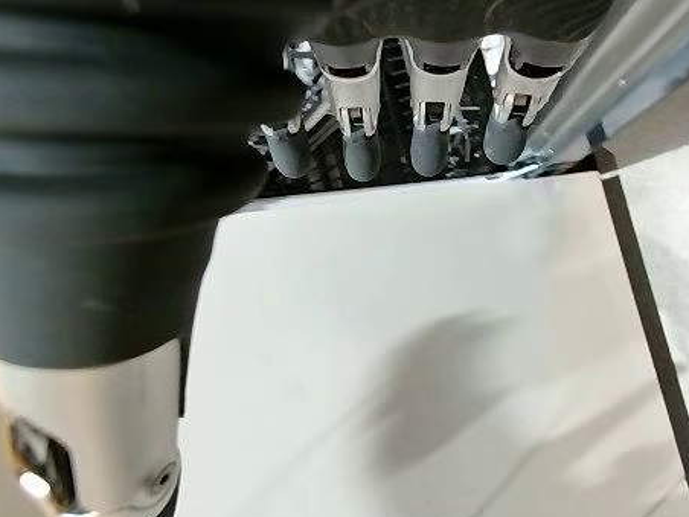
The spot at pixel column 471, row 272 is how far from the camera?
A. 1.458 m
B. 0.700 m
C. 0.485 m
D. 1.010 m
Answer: C
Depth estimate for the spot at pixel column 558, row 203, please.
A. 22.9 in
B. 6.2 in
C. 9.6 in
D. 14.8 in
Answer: A
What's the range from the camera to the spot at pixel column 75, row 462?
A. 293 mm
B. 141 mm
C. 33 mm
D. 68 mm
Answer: D
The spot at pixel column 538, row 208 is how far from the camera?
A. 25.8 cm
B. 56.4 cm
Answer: B
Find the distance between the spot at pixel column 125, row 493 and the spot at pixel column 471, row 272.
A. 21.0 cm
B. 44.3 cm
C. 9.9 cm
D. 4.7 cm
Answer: B
